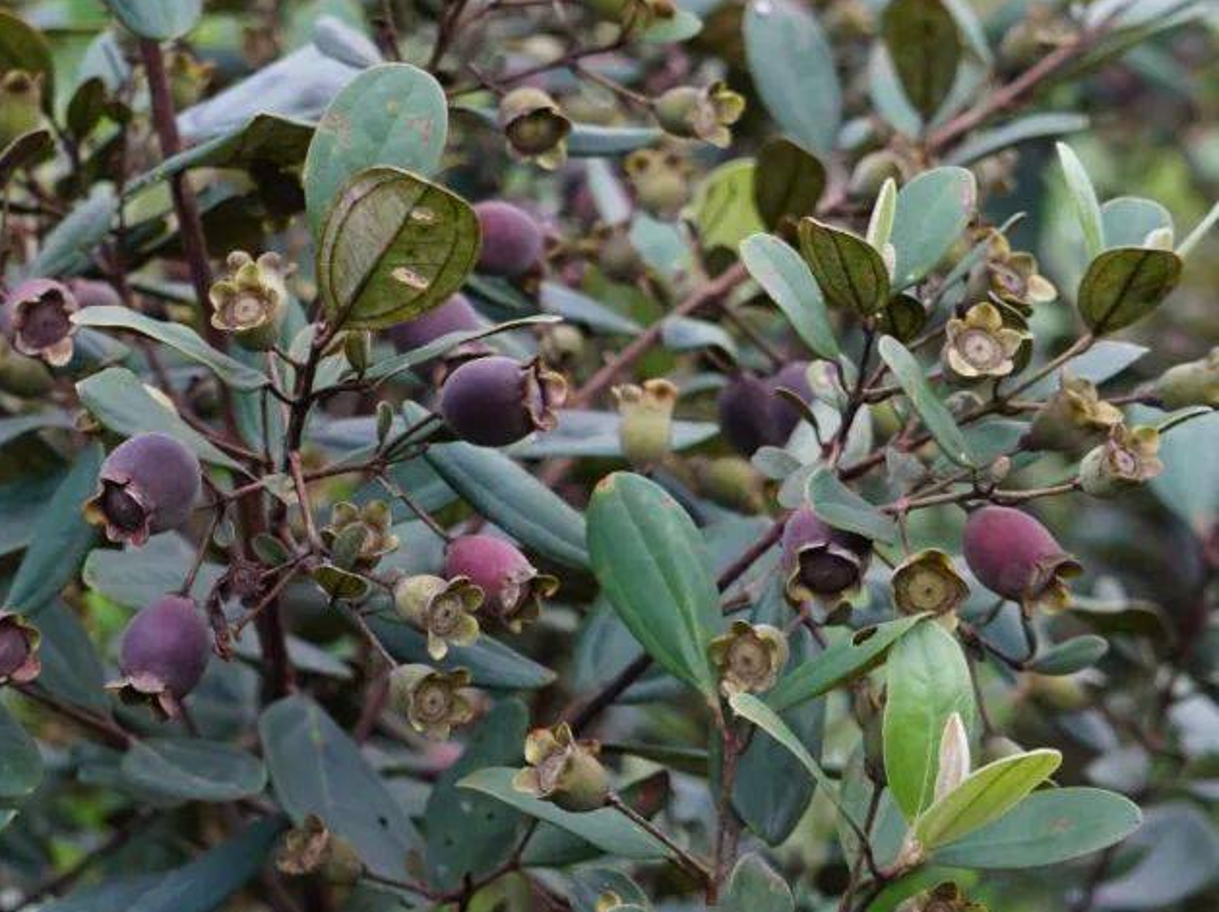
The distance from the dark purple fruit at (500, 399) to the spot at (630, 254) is 0.121 m.
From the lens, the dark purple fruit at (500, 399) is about 0.443 m away.
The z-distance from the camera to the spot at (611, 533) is 0.453 m.
